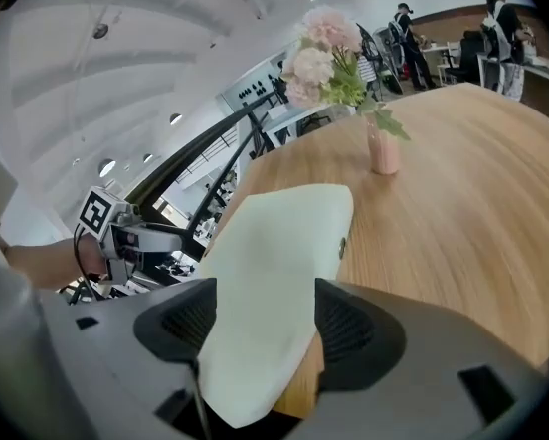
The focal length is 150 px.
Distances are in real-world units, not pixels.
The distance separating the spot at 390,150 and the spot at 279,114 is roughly 1371 millimetres.
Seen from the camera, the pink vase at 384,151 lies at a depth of 216 millimetres.
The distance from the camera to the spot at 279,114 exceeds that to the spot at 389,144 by 1040 millimetres.
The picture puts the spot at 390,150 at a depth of 211 millimetres.
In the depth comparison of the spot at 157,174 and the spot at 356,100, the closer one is the spot at 356,100.
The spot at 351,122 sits 455 millimetres from the camera.
